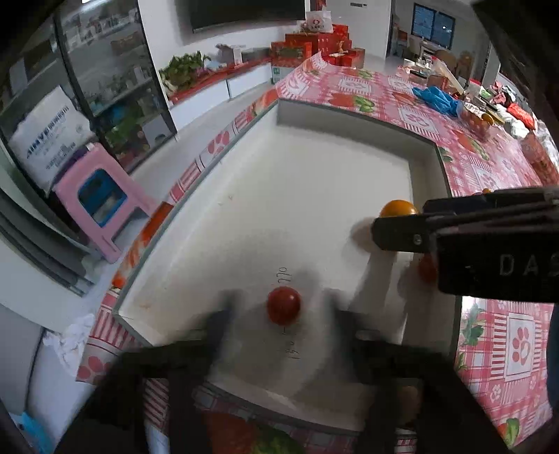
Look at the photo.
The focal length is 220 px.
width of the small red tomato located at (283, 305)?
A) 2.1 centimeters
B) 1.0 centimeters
A

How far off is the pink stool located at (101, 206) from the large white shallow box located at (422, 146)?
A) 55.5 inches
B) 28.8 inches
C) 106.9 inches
A

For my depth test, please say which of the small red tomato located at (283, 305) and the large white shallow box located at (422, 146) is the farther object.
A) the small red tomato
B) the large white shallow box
B

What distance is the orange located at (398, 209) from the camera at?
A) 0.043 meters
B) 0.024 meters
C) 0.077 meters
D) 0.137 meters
D

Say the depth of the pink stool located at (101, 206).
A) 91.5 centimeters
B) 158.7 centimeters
A

